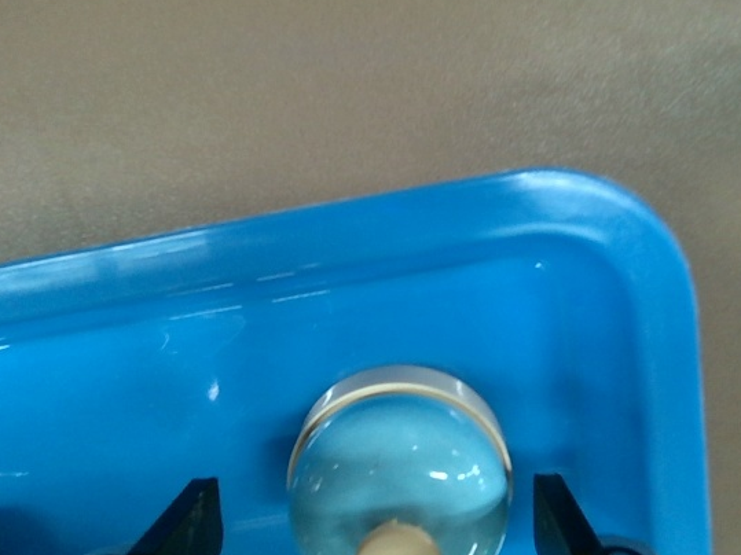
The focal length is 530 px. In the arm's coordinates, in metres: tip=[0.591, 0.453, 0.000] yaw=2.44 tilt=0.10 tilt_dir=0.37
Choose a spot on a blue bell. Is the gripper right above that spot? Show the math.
Blue bell: pixel (402, 482)
Going straight down, the gripper lands at: (376, 485)
Offset right in the image ≈ 0.011 m
Offset up in the image ≈ 0.022 m
Image right, in the arm's axes = (cos(yaw), sin(yaw)) = (cos(2.44), sin(2.44)) = (-0.764, 0.645)
Image up, in the arm's axes = (-sin(yaw), cos(yaw)) = (-0.645, -0.764)
Move = offset right * image right + offset up * image up = 0.011 * (-0.764, 0.645) + 0.022 * (-0.645, -0.764) = (-0.023, -0.010) m
Goal = tip + move = (0.591, 0.453) + (-0.023, -0.010) = (0.568, 0.443) m
Length of the move = sqrt((-0.023)^2 + (-0.010)^2) = 0.025 m
Lined up (within 0.02 m)? 0.025 >= 0.02, so no
